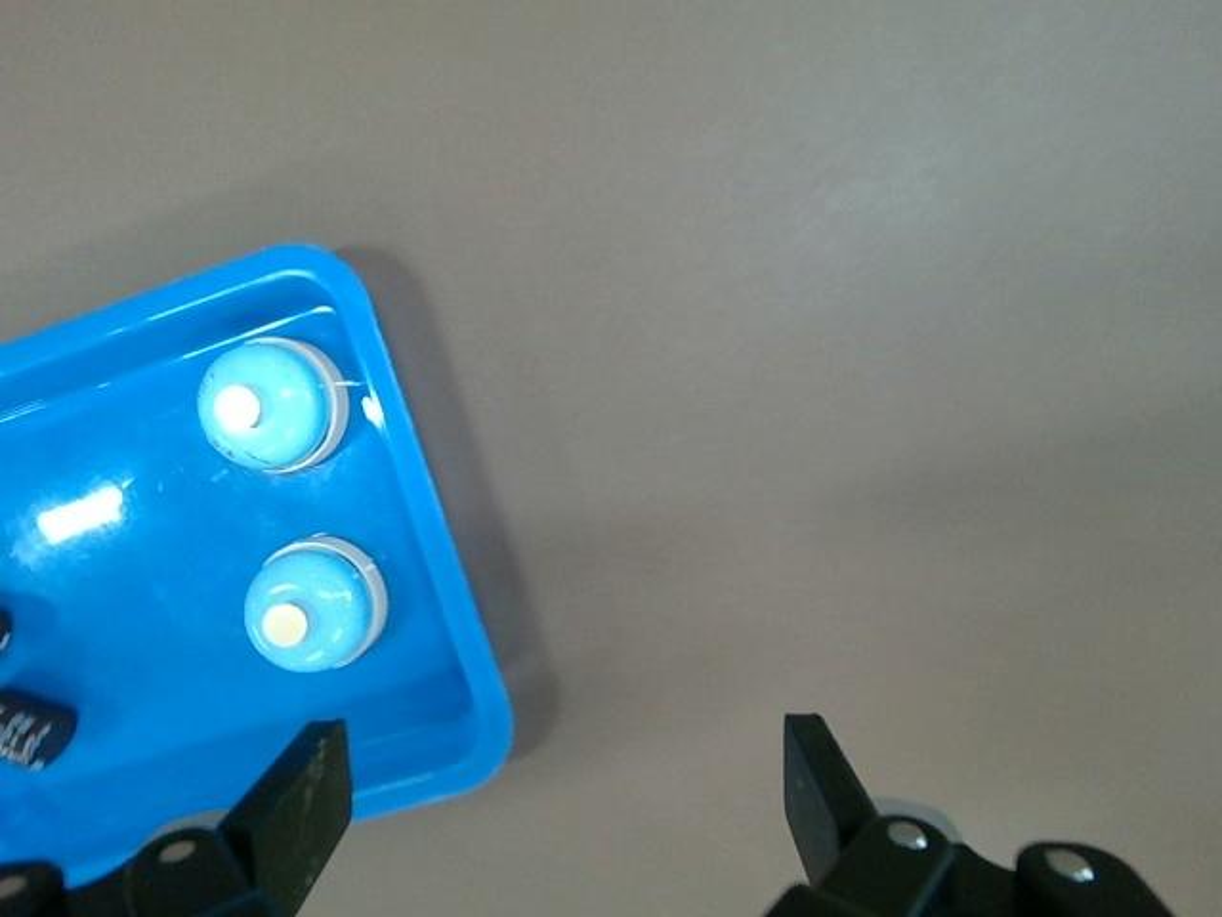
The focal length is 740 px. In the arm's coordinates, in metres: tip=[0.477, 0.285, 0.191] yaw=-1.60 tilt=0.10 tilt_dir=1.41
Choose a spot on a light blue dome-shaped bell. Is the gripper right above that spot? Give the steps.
Light blue dome-shaped bell: pixel (273, 396)
Where the gripper would land: (630, 543)
Offset right in the picture ≈ -0.152 m
Offset up in the picture ≈ 0.074 m
Picture right, in the arm's axes = (cos(yaw), sin(yaw)) = (cos(-1.60), sin(-1.60)) = (-0.029, -1.000)
Picture up, in the arm's axes = (-sin(yaw), cos(yaw)) = (1.000, -0.029)
Move = offset right × picture right + offset up × picture up = -0.152 × (-0.029, -1.000) + 0.074 × (1.000, -0.029) = (0.078, 0.150) m
Goal = tip + move = (0.477, 0.285) + (0.078, 0.150) = (0.555, 0.435) m
Distance to move = √(0.078² + 0.150²) = 0.169 m
Lined up (within 0.02 m)? 0.169 ≥ 0.02, so no
